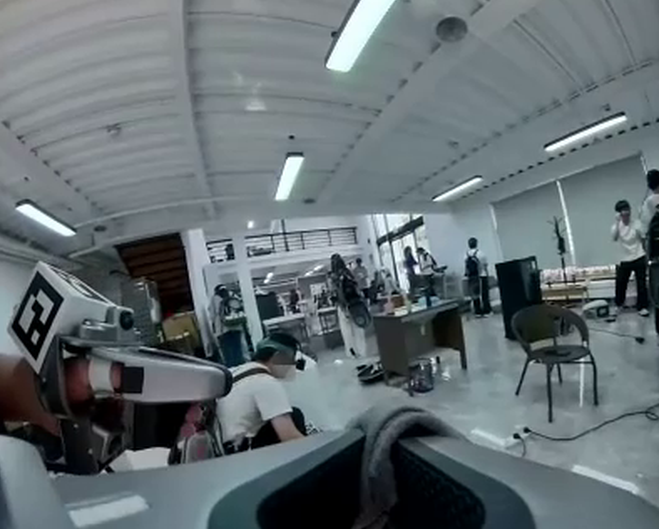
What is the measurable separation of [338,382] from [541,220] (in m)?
4.518

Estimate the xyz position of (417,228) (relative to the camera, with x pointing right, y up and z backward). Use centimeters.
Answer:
(160.1, 70.4, -452.4)

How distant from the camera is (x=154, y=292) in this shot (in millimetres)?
4365

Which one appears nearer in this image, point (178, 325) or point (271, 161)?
point (271, 161)

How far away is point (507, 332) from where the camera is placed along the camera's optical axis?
8.783 feet

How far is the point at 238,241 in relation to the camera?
4429mm

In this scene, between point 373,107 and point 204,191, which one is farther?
point 204,191

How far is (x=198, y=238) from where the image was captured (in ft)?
15.639

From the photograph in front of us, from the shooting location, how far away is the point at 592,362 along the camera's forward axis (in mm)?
955

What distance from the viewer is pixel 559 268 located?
11.251 feet

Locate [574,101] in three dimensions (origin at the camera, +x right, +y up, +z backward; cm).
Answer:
(265.9, 209.1, -188.6)

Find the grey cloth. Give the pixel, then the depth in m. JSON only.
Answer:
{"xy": [378, 457], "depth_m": 0.081}

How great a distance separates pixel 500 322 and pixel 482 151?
2.863 metres

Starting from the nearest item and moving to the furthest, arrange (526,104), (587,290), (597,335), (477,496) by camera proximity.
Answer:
(477,496)
(597,335)
(526,104)
(587,290)

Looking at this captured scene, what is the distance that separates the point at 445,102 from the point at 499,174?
2577mm

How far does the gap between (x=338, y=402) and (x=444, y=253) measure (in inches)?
143.07

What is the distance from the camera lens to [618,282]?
2435 mm

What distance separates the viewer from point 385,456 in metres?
0.081
